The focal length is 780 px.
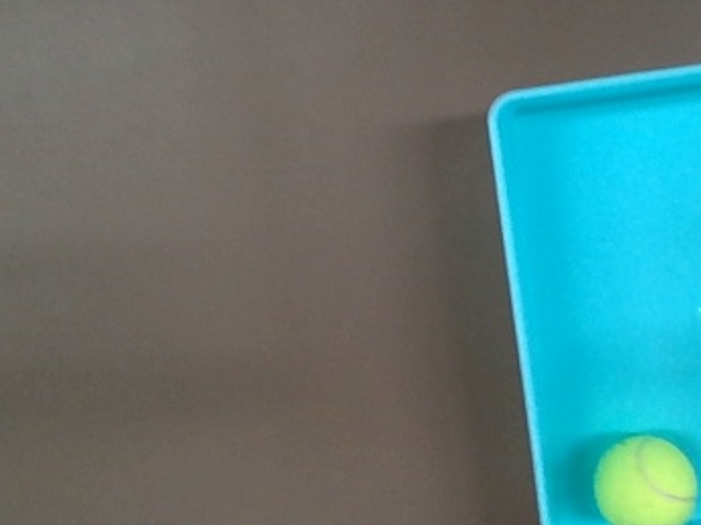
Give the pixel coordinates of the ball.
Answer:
[649, 487]

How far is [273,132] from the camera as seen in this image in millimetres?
519

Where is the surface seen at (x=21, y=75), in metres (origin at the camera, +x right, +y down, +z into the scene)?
(-0.212, -0.122, 0.542)

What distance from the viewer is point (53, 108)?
542 millimetres

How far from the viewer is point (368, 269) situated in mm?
526

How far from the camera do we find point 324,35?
50.0 centimetres

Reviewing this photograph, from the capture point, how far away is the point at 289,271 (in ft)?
1.759

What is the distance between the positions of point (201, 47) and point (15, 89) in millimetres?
129

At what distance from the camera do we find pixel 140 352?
0.567 metres

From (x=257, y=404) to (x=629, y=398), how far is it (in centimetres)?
25.8

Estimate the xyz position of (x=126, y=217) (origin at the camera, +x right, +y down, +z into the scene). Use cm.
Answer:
(-14.8, -3.0, 54.9)

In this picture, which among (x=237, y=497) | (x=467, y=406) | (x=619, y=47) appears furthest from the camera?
(x=237, y=497)

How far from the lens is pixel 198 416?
569 mm

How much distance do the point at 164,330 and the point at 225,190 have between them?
0.108m

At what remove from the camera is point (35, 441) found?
1.954 feet

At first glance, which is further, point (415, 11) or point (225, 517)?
point (225, 517)

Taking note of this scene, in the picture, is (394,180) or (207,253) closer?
(394,180)

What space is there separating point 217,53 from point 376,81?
104 millimetres
